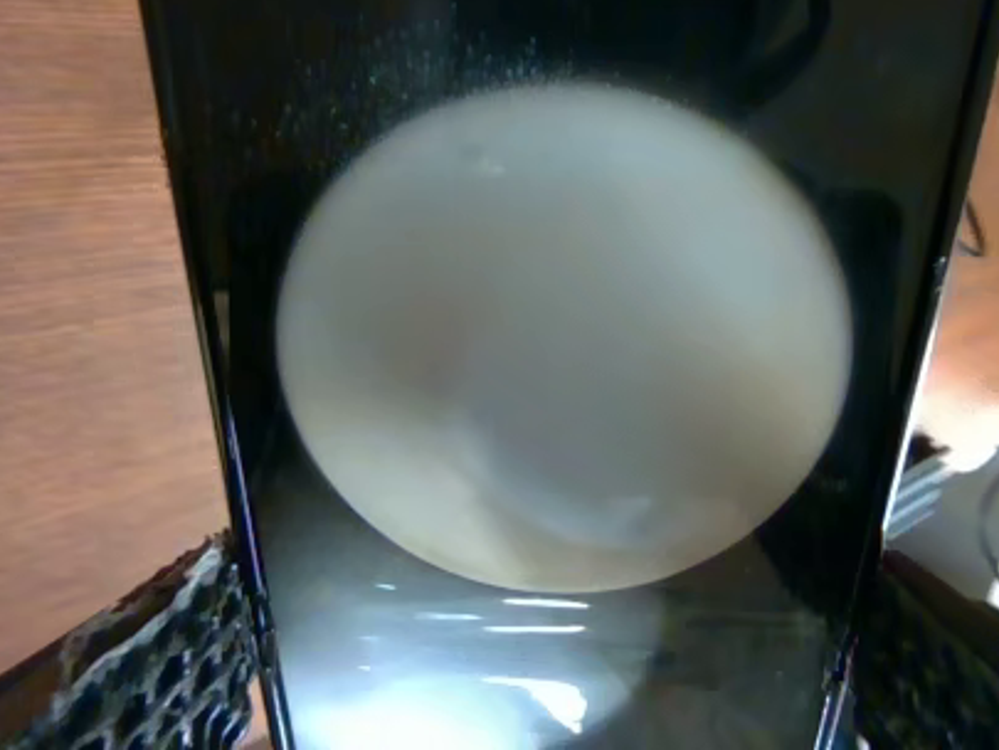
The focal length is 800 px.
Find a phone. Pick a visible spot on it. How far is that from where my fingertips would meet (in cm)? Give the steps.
Where the fingertips would meet: pixel (560, 591), depth ≈ 9.5 cm
Phone: pixel (568, 307), depth ≈ 8.0 cm
Ahead = object depth − fingertip depth = 8.0 − 9.5 = -1.5 cm
Right of the fingertips ≈ 0.1 cm
Down from the fingertips ≈ -3.4 cm
Total distance = √(ahead² + right² + down²) = √((-1.5)² + 0.1² + (-3.4)²) = 3.7 cm
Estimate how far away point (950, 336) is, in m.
0.568
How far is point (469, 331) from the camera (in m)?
0.081
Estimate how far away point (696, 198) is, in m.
0.076
